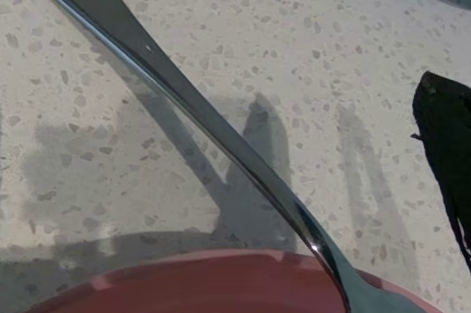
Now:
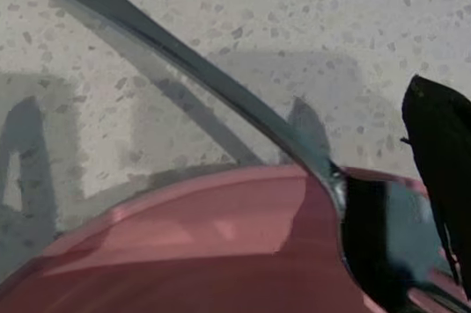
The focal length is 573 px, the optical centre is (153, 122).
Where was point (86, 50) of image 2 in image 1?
[119, 102]
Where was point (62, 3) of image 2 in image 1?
[103, 50]
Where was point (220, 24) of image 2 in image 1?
[248, 104]
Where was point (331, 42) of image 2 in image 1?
[344, 144]
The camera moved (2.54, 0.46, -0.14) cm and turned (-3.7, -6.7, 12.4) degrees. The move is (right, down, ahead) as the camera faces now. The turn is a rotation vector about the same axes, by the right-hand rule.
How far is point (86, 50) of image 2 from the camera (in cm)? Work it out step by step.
Match in image 1: (119, 102)
Lens distortion: small
Corrected for the turn = (119, 102) rotated by (3.7, 6.7, -12.4) degrees = (178, 66)
Parallax in x = 178 − 86 = 92 px
Pixels from centre = 178 − 153 = 25 px
Depth = (focal length × move right − pixels from centre × move ahead) ÷ parallax = (573 × 2.54 − 25 × (-0.14)) ÷ 92 = (1455.42 − (-3.5)) ÷ 92 = 1458.92 ÷ 92 = 15.9 cm
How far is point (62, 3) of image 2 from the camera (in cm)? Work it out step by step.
Match in image 1: (103, 50)
Lens distortion: small
Corrected for the turn = (103, 50) rotated by (3.7, 6.7, -12.4) degrees = (151, 18)
Parallax in x = 151 − 62 = 89 px
Pixels from centre = 151 − 153 = -2 px
Depth = (focal length × move right − pixels from centre × move ahead) ÷ parallax = (573 × 2.54 − (-2) × (-0.14)) ÷ 89 = (1455.42 − 0.28) ÷ 89 = 1455.14 ÷ 89 = 16.3 cm
